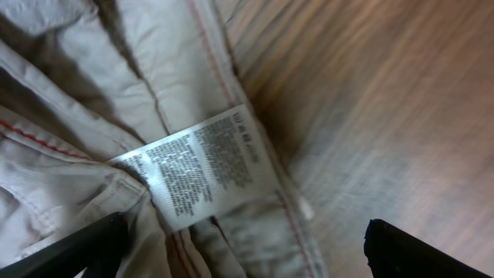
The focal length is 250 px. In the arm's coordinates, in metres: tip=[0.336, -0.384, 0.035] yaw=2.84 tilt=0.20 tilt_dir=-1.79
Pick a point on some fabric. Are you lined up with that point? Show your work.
Fabric: pixel (117, 76)
Going straight down, the gripper lands at: (247, 184)
Gap right in the picture ≈ -0.056 m
Gap up in the picture ≈ 0.056 m
Picture right, in the arm's axes = (cos(yaw), sin(yaw)) = (cos(2.84), sin(2.84)) = (-0.955, 0.297)
Picture up, in the arm's axes = (-sin(yaw), cos(yaw)) = (-0.297, -0.955)
Move = gap right × picture right + gap up × picture up = -0.056 × (-0.955, 0.297) + 0.056 × (-0.297, -0.955) = (0.037, -0.070) m
Goal = tip + move = (0.336, -0.384) + (0.037, -0.070) = (0.373, -0.454) m
Length of the move = √(0.037² + (-0.070)²) = 0.079 m
Lined up (within 0.02 m)? 0.079 ≥ 0.02, so no
